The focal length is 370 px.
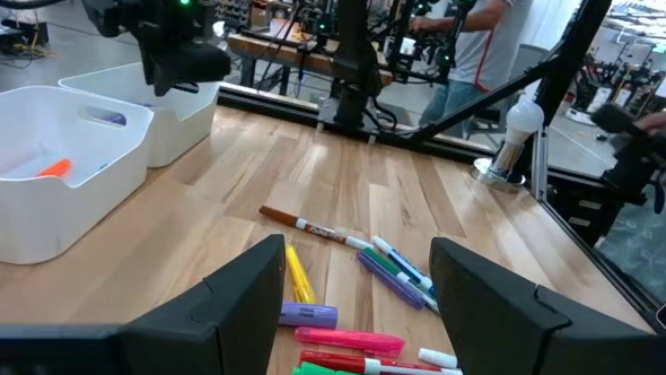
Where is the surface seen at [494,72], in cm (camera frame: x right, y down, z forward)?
(81.6, -57.8, 184.3)

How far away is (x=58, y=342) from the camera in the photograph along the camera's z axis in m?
0.033

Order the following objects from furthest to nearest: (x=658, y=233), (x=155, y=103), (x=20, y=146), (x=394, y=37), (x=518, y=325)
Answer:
1. (x=658, y=233)
2. (x=394, y=37)
3. (x=155, y=103)
4. (x=20, y=146)
5. (x=518, y=325)

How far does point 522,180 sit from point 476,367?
0.705 metres

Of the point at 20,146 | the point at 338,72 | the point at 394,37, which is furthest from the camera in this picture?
the point at 394,37

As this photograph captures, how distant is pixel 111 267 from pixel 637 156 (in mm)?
933

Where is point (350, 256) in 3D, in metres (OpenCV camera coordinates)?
(0.018, 0.074, 0.390)

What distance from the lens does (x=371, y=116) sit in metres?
0.753

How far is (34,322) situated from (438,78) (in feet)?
5.955

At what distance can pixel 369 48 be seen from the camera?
671 millimetres

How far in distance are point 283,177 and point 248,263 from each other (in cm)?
44.2

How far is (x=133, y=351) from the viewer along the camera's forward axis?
3.4cm

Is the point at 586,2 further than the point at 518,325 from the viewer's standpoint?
Yes

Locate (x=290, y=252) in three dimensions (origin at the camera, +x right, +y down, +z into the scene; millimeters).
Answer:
(-42, 65, 363)

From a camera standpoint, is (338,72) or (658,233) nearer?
(338,72)

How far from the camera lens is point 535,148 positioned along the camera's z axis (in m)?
0.673

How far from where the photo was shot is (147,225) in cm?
36.1

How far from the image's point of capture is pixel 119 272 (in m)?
0.300

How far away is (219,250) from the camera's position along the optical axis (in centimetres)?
35.2

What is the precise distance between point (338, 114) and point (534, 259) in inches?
17.33

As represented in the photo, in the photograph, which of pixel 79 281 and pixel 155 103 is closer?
pixel 79 281

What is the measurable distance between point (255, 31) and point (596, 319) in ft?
6.656

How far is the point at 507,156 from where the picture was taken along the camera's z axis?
2.221ft
